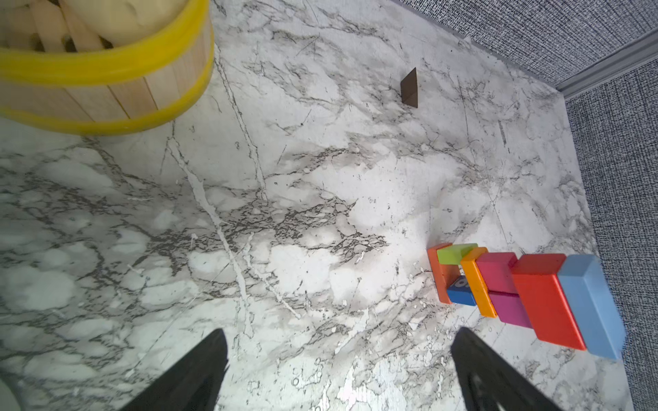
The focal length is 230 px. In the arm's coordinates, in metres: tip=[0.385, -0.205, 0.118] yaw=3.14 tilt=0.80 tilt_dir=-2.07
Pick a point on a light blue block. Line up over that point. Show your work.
Light blue block: at (581, 277)
Where the gripper would land: (276, 304)
Gap right in the picture ≈ 0.172 m
Gap up in the picture ≈ 0.021 m
Picture right, in the arm's axes = (cos(yaw), sin(yaw)) = (cos(3.14), sin(3.14)) = (-1.000, 0.002)
Picture up, in the arm's axes = (-sin(yaw), cos(yaw)) = (-0.002, -1.000)
Move = gap right × picture right + gap up × picture up = 0.172 × (-1.000, 0.002) + 0.021 × (-0.002, -1.000) = (-0.172, -0.021) m
Goal = tip + move = (0.385, -0.205) + (-0.172, -0.021) = (0.213, -0.226) m
Distance to move = √((-0.172)² + (-0.021)²) = 0.173 m
Already lined up (within 0.02 m)? 0.173 ≥ 0.02, so no
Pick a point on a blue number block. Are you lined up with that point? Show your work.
Blue number block: at (460, 293)
Where the gripper would land: (276, 304)
Gap right in the picture ≈ 0.184 m
Gap up in the picture ≈ 0.002 m
Picture right, in the arm's axes = (cos(yaw), sin(yaw)) = (cos(3.14), sin(3.14)) = (-1.000, 0.002)
Picture up, in the arm's axes = (-sin(yaw), cos(yaw)) = (-0.002, -1.000)
Move = gap right × picture right + gap up × picture up = 0.184 × (-1.000, 0.002) + 0.002 × (-0.002, -1.000) = (-0.184, -0.002) m
Goal = tip + move = (0.385, -0.205) + (-0.184, -0.002) = (0.201, -0.207) m
Distance to move = √((-0.184)² + (-0.002)²) = 0.184 m
Lined up (within 0.02 m)? 0.184 ≥ 0.02, so no
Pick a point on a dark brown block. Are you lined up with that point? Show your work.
Dark brown block: at (410, 83)
Where the gripper would land: (276, 304)
Gap right in the picture ≈ 0.148 m
Gap up in the picture ≈ 0.237 m
Picture right, in the arm's axes = (cos(yaw), sin(yaw)) = (cos(3.14), sin(3.14)) = (-1.000, 0.002)
Picture up, in the arm's axes = (-sin(yaw), cos(yaw)) = (-0.002, -1.000)
Move = gap right × picture right + gap up × picture up = 0.148 × (-1.000, 0.002) + 0.237 × (-0.002, -1.000) = (-0.148, -0.237) m
Goal = tip + move = (0.385, -0.205) + (-0.148, -0.237) = (0.237, -0.442) m
Distance to move = √((-0.148)² + (-0.237)²) = 0.279 m
Lined up (within 0.02 m)? 0.279 ≥ 0.02, so no
